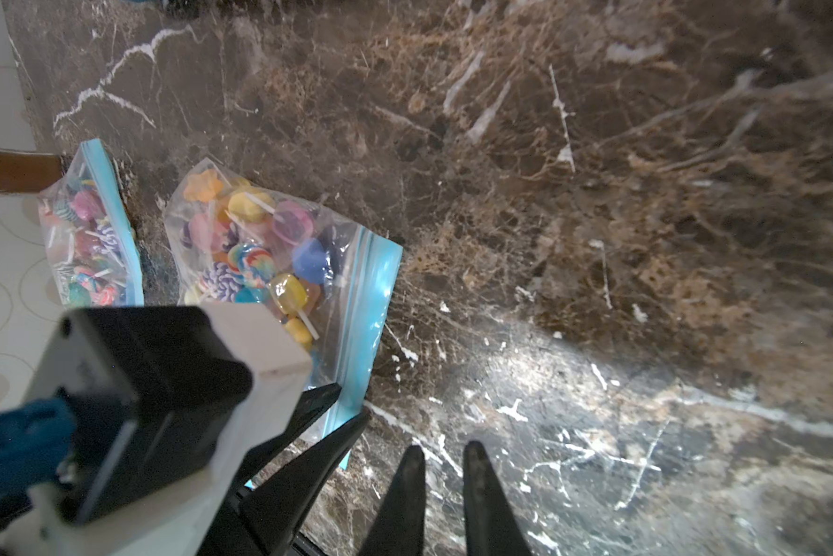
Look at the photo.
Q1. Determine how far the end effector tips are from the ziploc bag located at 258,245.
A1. 152 mm

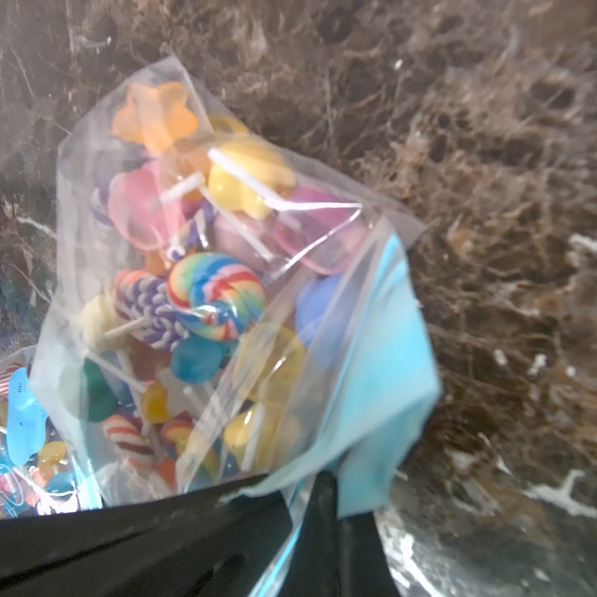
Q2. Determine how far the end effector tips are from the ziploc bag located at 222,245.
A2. 74 mm

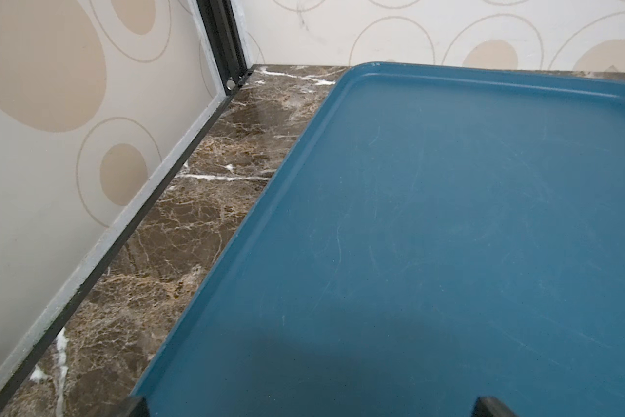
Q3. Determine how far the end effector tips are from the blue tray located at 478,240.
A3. 162 mm

